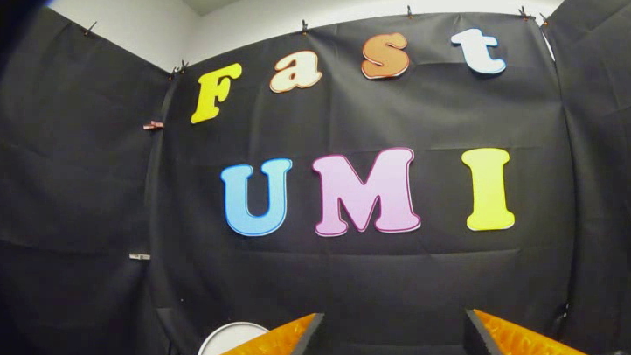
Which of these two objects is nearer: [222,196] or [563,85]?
[563,85]

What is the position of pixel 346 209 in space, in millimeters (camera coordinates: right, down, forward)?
(98, 117, 913)

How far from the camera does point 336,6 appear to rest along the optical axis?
1.34m

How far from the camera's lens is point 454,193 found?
2.579ft

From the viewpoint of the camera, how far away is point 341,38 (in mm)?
1157

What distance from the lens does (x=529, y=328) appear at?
592mm

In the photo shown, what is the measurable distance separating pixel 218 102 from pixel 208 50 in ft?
2.23

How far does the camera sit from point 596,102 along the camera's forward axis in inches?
20.24

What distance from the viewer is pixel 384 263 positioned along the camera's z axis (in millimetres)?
818

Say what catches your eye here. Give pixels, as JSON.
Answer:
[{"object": "raised lid", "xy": [230, 339]}]

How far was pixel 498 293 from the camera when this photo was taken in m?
0.66

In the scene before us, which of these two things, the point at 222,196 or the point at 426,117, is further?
the point at 222,196

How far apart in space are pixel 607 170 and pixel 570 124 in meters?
0.25

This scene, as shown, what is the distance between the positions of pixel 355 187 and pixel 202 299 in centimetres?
89.2

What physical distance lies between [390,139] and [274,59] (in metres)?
0.77

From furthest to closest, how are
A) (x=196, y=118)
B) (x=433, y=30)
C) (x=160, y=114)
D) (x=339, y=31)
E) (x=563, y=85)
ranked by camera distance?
(x=160, y=114) > (x=196, y=118) > (x=339, y=31) > (x=433, y=30) > (x=563, y=85)

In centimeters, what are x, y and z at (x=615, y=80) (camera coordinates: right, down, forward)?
(76.9, -34.5, 40.7)

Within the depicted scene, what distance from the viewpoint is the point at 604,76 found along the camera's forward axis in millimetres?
454
